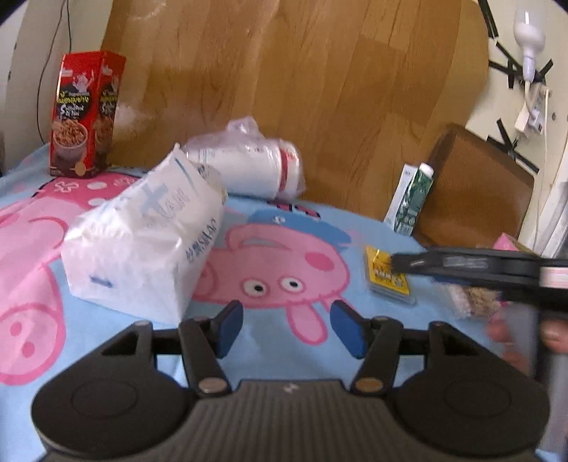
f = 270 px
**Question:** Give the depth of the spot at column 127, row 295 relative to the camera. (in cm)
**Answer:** 13.6 cm or so.

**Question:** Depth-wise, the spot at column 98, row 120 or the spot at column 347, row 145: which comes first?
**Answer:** That's the spot at column 98, row 120.

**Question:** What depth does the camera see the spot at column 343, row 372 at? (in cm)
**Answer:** It's 15.7 cm away.

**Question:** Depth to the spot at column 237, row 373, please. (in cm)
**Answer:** 13.8 cm, roughly.

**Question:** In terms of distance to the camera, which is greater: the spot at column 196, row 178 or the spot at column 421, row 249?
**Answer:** The spot at column 421, row 249, I'd say.

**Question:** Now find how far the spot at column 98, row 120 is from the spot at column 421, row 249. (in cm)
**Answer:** Roughly 54.2 cm.

